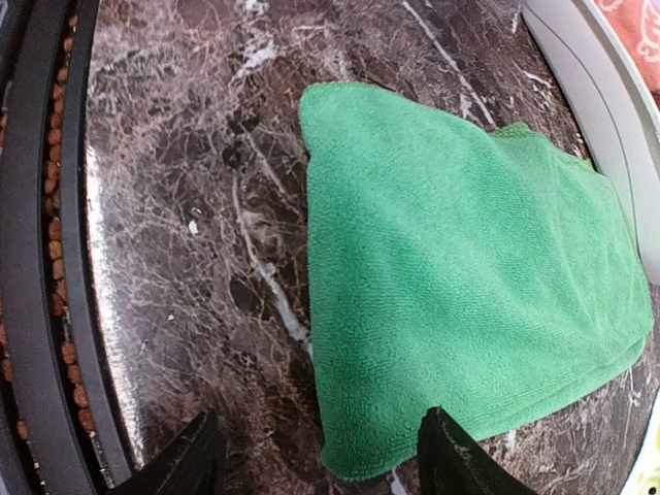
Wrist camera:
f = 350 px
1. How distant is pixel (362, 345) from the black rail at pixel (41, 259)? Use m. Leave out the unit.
0.123
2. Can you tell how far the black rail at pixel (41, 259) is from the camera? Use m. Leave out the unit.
0.103
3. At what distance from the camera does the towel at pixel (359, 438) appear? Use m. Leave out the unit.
0.111
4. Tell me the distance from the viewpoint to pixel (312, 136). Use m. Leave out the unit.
0.132
